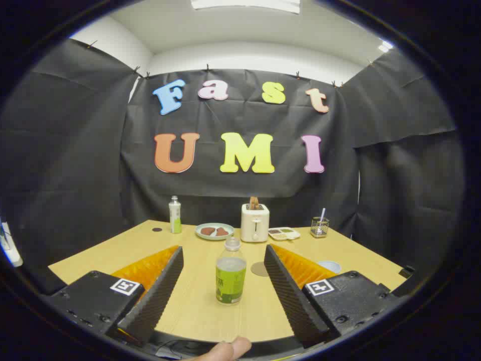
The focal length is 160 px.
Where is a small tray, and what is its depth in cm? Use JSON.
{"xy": [283, 233], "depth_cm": 74.6}
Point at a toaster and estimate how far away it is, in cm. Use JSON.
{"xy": [255, 222], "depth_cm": 68.2}
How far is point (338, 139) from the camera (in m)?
0.99
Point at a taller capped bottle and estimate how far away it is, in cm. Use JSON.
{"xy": [175, 214], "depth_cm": 76.3}
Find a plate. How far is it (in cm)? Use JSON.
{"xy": [214, 231], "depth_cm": 80.7}
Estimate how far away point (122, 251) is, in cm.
45.4
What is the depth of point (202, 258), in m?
0.51
